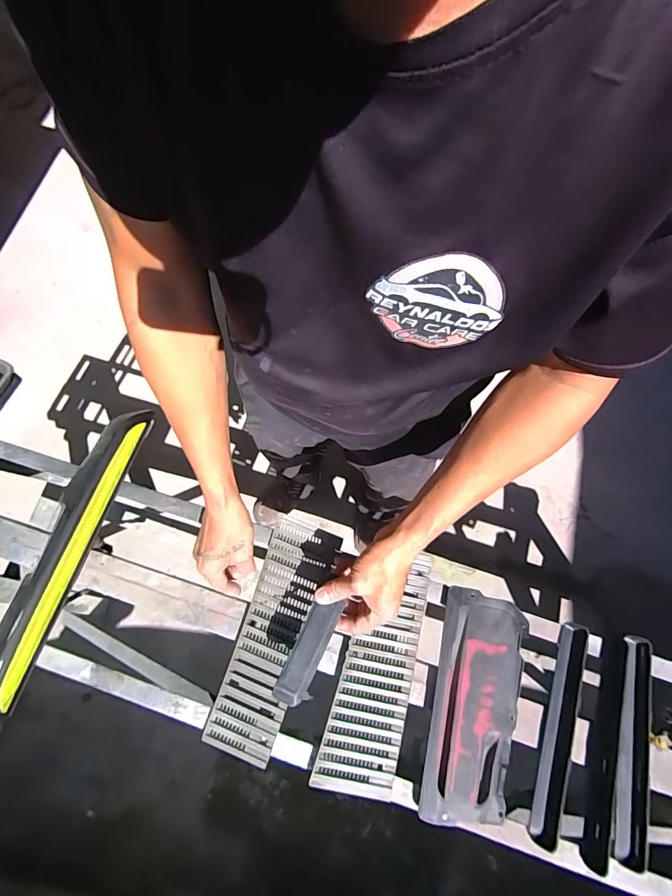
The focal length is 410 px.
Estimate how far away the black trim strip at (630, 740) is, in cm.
51.5
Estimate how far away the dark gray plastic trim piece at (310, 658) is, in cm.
47.8
